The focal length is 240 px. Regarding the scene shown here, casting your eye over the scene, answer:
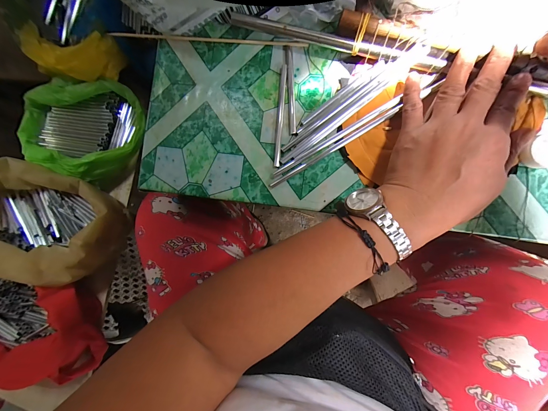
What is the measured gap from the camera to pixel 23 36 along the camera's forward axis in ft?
1.283

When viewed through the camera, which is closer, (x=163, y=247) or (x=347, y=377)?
(x=347, y=377)

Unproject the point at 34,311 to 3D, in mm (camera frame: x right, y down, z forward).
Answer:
(-448, 198, 442)

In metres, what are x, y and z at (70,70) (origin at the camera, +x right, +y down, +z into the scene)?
(-0.339, -0.225, 0.396)

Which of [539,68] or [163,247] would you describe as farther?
[163,247]

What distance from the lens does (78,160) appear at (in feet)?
1.306

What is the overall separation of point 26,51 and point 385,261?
2.051ft

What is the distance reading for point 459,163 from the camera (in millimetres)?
190

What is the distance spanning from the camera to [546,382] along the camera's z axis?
0.261 metres

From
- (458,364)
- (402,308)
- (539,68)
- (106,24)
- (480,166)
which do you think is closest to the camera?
(480,166)

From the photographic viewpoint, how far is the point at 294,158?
25.8 cm

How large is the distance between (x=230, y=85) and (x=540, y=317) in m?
0.442

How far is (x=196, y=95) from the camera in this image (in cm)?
28.0

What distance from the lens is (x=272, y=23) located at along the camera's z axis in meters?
0.249

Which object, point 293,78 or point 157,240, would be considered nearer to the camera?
point 293,78

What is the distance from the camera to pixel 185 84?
28.3 cm

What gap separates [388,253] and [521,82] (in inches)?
7.70

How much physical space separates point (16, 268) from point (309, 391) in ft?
1.525

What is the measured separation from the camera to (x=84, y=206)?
1.412 ft

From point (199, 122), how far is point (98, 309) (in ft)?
1.283

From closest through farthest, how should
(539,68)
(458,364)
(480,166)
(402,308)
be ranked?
(480,166) → (539,68) → (458,364) → (402,308)

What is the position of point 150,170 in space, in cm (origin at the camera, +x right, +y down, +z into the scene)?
(-14.8, -4.2, 28.4)

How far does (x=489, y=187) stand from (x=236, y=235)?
1.120ft
